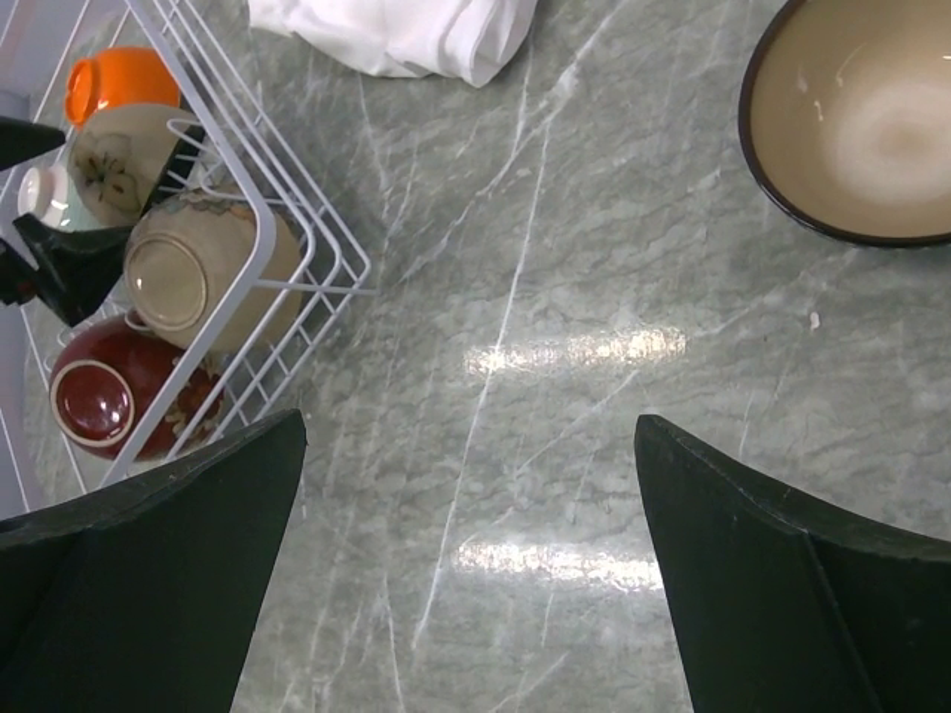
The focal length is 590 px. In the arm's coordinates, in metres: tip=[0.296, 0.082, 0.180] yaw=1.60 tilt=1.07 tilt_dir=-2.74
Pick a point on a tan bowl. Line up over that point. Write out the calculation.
Tan bowl: at (847, 85)
Going straight down, the gripper lands at: (669, 415)
Offset right in the picture ≈ 0.082 m
Offset up in the picture ≈ 0.141 m
Picture right, in the arm's axes = (cos(yaw), sin(yaw)) = (cos(1.60), sin(1.60)) = (-0.029, 1.000)
Picture up, in the arm's axes = (-sin(yaw), cos(yaw)) = (-1.000, -0.029)
Move = offset right × picture right + offset up × picture up = 0.082 × (-0.029, 1.000) + 0.141 × (-1.000, -0.029) = (-0.143, 0.078) m
New position = tip + move = (0.296, 0.082) + (-0.143, 0.078) = (0.153, 0.160) m
Distance to move = √((-0.143)² + 0.078²) = 0.163 m
Lined up before moving (within 0.02 m)? 0.163 ≥ 0.02, so no
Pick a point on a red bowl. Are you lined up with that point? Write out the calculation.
Red bowl: at (110, 372)
Going straight down, the gripper lands at: (669, 415)
Offset right in the picture ≈ -0.329 m
Offset up in the picture ≈ 0.026 m
Picture right, in the arm's axes = (cos(yaw), sin(yaw)) = (cos(1.60), sin(1.60)) = (-0.029, 1.000)
Picture up, in the arm's axes = (-sin(yaw), cos(yaw)) = (-1.000, -0.029)
Move = offset right × picture right + offset up × picture up = -0.329 × (-0.029, 1.000) + 0.026 × (-1.000, -0.029) = (-0.016, -0.330) m
New position = tip + move = (0.296, 0.082) + (-0.016, -0.330) = (0.280, -0.248) m
Distance to move = √((-0.016)² + (-0.330)²) = 0.330 m
Lined up (within 0.02 m)? 0.330 ≥ 0.02, so no
